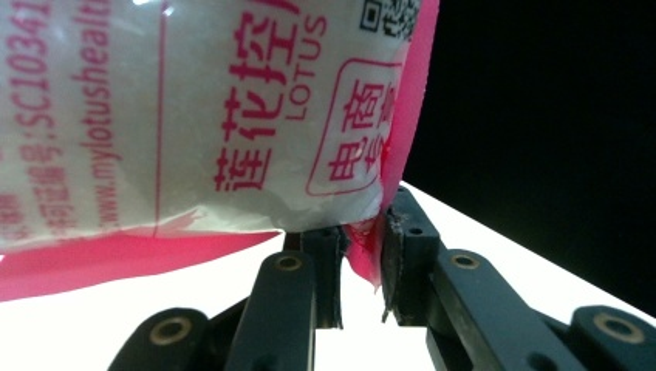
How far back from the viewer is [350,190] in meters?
0.076

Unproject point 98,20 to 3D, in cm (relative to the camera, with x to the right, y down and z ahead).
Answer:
(-3.2, -2.3, 4.6)

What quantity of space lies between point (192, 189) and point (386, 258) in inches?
1.89

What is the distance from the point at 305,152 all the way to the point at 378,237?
0.034 meters

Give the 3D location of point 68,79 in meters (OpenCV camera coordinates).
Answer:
(-0.038, -0.016, 0.049)

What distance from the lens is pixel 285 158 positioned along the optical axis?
0.066 metres

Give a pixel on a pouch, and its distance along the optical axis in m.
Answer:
(369, 249), 0.091 m

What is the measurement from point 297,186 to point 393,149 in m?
0.026

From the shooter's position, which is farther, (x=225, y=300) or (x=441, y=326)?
(x=225, y=300)

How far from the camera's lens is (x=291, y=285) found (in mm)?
64

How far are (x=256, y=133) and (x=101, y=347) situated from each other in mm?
154

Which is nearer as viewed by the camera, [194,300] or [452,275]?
[452,275]

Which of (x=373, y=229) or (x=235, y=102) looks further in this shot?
(x=373, y=229)

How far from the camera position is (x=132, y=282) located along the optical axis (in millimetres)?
191

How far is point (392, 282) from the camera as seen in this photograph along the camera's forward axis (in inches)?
3.14

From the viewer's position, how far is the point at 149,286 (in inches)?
7.58

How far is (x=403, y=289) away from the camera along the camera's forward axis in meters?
0.077

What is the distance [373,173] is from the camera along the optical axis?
0.252ft
